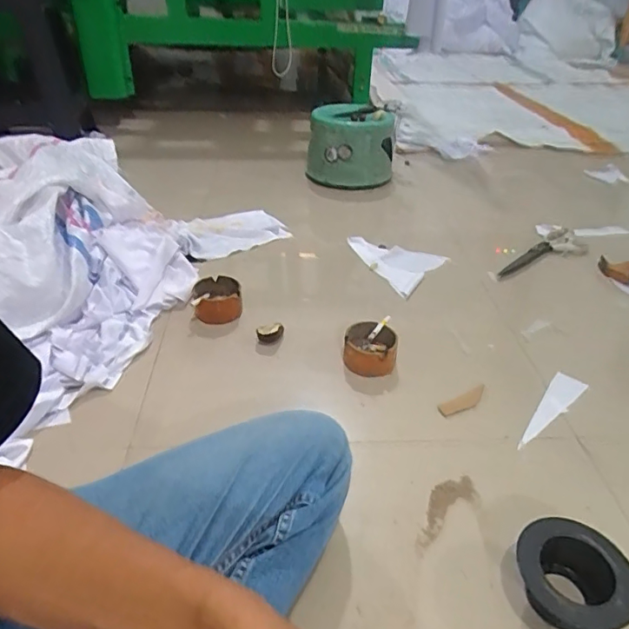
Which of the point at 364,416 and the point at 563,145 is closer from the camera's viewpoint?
the point at 364,416

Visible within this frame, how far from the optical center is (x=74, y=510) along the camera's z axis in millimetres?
335

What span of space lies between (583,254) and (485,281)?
293 millimetres

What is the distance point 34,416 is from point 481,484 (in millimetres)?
603

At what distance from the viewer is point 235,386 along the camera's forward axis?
78.0 centimetres

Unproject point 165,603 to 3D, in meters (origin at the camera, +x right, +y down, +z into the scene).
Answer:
(-0.085, 0.164, 0.291)

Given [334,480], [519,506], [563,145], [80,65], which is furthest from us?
[563,145]

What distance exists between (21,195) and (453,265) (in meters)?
0.874

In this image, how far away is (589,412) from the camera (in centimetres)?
74.8

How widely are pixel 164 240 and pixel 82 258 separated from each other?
17.6 centimetres

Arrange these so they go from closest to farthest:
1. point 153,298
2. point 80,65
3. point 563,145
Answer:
1. point 153,298
2. point 80,65
3. point 563,145

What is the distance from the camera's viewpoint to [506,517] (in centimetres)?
61.4

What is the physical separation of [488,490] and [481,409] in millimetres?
139

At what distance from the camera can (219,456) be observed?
49.4 centimetres

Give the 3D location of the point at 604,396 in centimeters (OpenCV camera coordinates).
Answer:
(44.0, 12.5, 77.7)

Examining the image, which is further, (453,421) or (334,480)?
(453,421)

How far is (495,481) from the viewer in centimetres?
63.6

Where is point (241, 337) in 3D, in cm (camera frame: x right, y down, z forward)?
(-12.7, 4.0, 88.7)

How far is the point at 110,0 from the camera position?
169.5 centimetres

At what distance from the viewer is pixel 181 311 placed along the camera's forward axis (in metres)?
0.920

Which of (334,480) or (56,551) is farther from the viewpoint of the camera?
(334,480)

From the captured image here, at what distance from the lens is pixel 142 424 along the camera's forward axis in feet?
2.299

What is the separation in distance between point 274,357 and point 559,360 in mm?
461
